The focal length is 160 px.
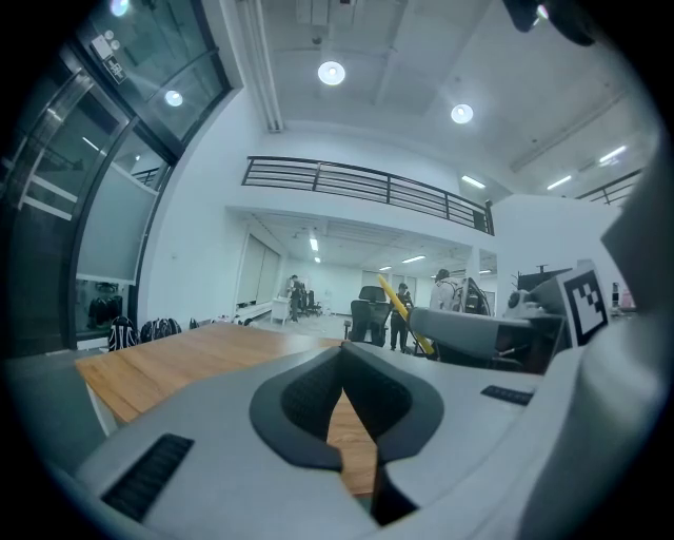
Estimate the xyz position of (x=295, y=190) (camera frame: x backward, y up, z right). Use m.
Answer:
(-2.844, 1.546, -0.896)

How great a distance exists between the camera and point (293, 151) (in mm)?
3200

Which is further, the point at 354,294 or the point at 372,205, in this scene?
the point at 354,294

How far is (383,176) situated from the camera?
3372 mm

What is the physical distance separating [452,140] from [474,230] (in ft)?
8.45

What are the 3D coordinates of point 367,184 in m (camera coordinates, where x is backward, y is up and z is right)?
(-3.281, 1.917, 0.572)

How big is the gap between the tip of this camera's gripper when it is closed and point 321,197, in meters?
3.14

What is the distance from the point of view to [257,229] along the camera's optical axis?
4398 mm

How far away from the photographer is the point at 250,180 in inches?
116.37

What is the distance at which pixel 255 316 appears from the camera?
496.4cm

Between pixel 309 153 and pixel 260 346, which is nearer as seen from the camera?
pixel 260 346

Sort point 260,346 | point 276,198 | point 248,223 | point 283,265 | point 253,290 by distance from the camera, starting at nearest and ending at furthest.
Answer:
point 260,346
point 276,198
point 248,223
point 253,290
point 283,265

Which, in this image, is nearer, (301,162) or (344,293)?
(301,162)

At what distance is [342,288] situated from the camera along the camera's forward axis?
22.760 ft

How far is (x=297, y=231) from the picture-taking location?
187.69 inches

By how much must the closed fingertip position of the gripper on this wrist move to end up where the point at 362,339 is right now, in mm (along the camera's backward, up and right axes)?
(-1911, -880, 279)

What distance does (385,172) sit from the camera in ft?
11.00

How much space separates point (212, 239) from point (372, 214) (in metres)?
3.11

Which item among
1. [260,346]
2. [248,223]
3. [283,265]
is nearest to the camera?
[260,346]

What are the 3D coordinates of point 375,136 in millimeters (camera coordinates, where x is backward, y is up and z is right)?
(-3478, 3566, 909)

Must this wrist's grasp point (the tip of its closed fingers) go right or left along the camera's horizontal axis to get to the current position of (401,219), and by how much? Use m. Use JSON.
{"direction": "right", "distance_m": 1.214}

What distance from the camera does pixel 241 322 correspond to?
3.42 meters

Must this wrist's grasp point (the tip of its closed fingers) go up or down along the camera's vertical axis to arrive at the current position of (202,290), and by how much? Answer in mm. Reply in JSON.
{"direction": "down", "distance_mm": 332}

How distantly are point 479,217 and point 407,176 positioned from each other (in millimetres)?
2766

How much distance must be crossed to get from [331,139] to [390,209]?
2465 millimetres

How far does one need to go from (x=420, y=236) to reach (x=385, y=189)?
1328 mm

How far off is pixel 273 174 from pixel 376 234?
9.714 ft
